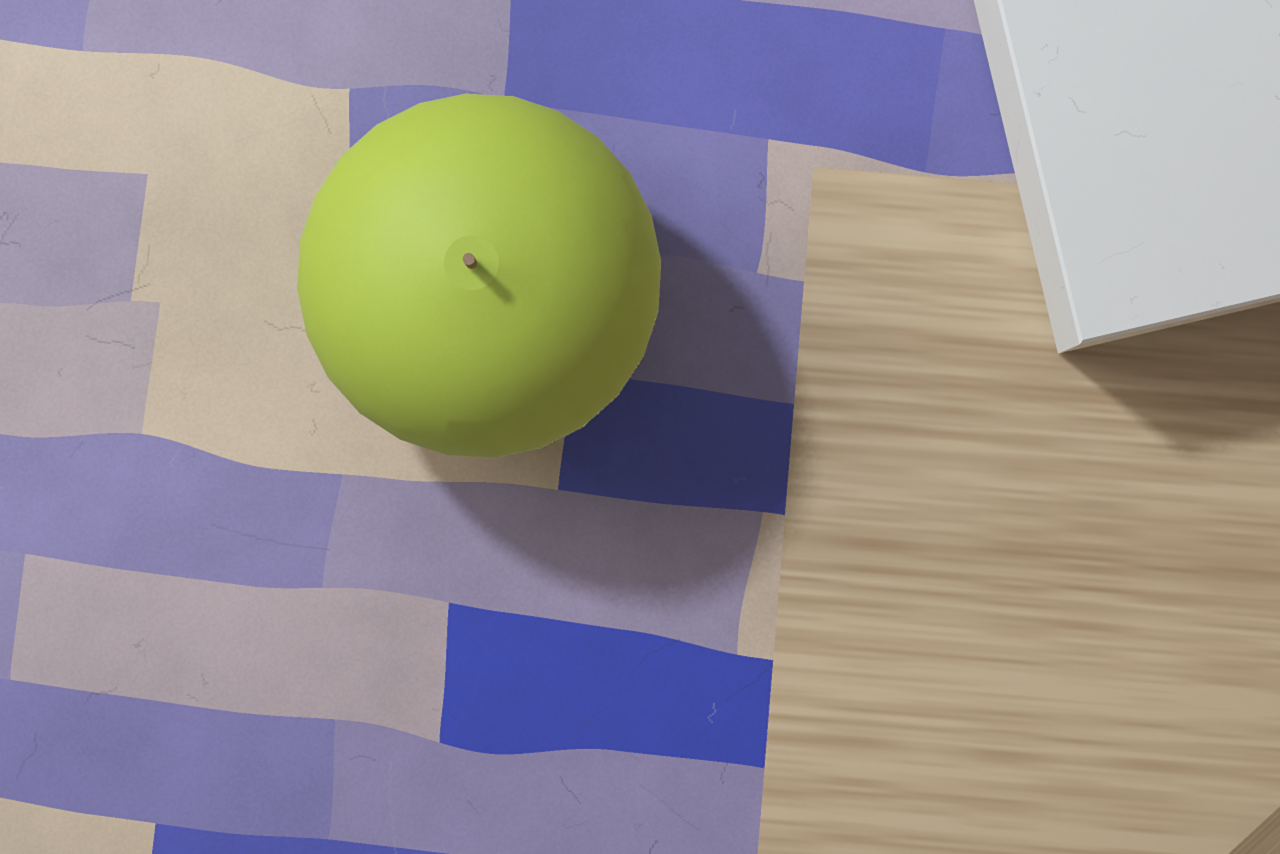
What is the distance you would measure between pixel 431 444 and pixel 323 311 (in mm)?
38

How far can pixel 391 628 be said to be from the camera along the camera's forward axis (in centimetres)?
73.8

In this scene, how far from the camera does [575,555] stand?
739 mm

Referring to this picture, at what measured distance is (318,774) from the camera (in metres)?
0.737

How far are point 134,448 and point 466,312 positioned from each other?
112mm

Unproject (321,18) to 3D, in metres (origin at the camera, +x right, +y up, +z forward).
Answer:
(-0.074, 0.095, 0.743)

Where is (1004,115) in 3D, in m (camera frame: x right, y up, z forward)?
(0.084, 0.072, 0.735)

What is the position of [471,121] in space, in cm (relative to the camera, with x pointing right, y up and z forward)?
(-3.6, 6.5, 68.1)

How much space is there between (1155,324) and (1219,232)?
2.5 cm

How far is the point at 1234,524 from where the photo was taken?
0.739 m

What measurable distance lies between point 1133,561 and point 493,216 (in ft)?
0.582

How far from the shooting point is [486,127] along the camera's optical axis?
679 mm

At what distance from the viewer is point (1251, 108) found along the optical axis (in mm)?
703

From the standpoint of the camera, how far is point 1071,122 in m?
0.703

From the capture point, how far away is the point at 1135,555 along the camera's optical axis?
738mm

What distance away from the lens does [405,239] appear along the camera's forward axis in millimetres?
669

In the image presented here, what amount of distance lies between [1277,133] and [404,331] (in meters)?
0.197

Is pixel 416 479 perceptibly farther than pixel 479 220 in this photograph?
Yes

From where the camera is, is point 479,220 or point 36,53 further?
point 36,53

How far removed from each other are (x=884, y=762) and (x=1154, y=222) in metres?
0.139

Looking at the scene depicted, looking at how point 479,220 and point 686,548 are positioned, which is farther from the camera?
point 686,548
